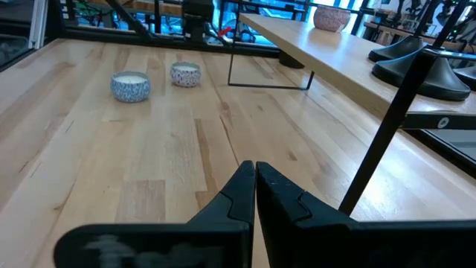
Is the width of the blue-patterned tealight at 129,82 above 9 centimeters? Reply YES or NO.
NO

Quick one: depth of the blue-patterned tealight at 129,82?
38.2 centimeters

